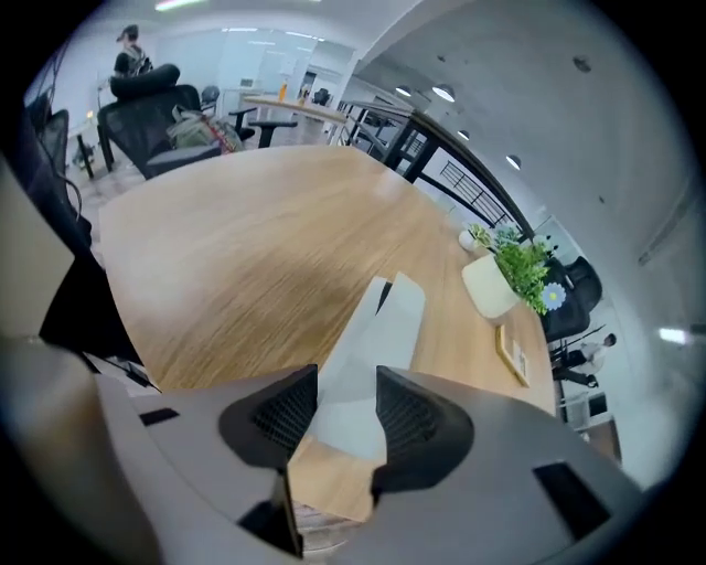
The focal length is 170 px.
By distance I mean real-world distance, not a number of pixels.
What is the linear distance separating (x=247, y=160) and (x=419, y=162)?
2.459ft

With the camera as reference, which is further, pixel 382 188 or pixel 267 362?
pixel 382 188

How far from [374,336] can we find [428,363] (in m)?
0.08

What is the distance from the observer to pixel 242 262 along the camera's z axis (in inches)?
5.94

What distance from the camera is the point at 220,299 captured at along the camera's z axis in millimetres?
124

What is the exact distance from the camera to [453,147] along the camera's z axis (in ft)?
1.83

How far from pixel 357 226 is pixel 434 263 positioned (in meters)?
0.16

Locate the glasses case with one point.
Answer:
(381, 332)

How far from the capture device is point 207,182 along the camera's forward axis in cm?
18.5

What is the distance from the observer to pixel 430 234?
14.39 inches

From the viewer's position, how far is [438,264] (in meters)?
0.30

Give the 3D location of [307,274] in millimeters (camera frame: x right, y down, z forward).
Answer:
(-46, -13, 175)

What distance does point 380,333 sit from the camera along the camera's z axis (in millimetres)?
167

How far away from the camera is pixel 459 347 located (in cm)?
20.9

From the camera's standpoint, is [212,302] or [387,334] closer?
[212,302]

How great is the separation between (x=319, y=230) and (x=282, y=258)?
7.3cm

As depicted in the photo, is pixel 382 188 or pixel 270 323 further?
pixel 382 188

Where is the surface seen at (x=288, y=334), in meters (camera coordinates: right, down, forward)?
(-0.052, 0.041, 0.135)
